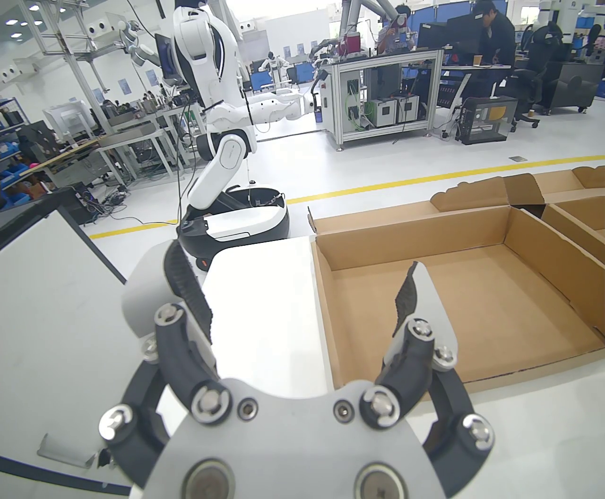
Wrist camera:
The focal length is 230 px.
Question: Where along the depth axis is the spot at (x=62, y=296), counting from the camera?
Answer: 0.36 m, roughly.

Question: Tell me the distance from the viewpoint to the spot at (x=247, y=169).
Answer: Roughly 2.81 m from the viewpoint.

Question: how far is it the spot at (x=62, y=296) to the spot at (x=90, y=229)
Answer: I get 2.87 m.

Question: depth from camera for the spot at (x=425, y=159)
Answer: 2.28 m from the camera.

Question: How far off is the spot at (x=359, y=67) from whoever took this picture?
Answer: 2.35 m or so.

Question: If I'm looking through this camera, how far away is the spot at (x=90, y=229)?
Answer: About 2.45 m from the camera.

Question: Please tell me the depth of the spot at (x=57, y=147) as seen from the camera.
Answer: Around 2.75 m.

